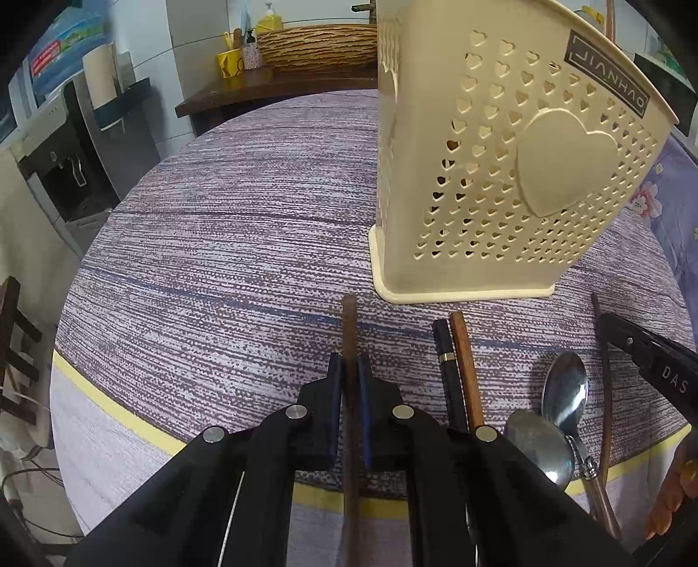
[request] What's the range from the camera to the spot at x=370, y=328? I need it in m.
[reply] Approximately 0.139 m
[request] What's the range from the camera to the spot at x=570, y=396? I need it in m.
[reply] Approximately 0.097 m
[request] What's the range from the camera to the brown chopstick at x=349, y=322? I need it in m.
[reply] Approximately 0.137 m
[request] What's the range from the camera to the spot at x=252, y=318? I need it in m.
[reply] Approximately 0.142 m
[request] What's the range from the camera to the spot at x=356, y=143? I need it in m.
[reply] Approximately 0.247 m
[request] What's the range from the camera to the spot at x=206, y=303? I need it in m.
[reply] Approximately 0.146 m
